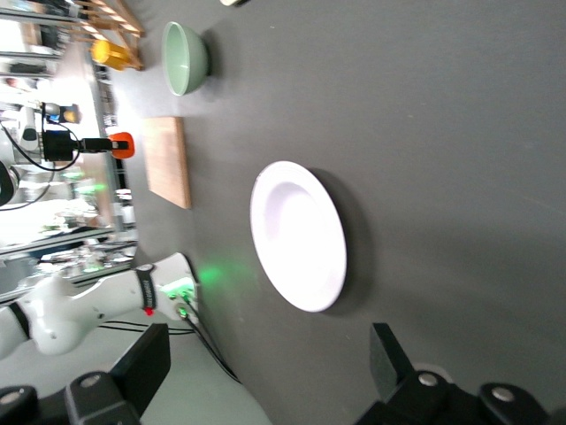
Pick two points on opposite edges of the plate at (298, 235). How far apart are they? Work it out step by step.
Real span ≈ 21.6 cm
Edges: (274, 162), (322, 309)
Apparent span = √((322 - 274)² + (309 - 162)²) = 155 px
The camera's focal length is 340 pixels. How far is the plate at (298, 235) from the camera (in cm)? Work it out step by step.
Distance from the camera = focal length · real span / apparent span = 340 · 21.6 / 155 = 47.4 cm
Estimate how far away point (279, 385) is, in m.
0.689
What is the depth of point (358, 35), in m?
0.375
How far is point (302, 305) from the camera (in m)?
0.502
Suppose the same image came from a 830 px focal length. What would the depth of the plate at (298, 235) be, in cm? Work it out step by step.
Distance from the camera = focal length · real span / apparent span = 830 · 21.6 / 155 = 115.7 cm
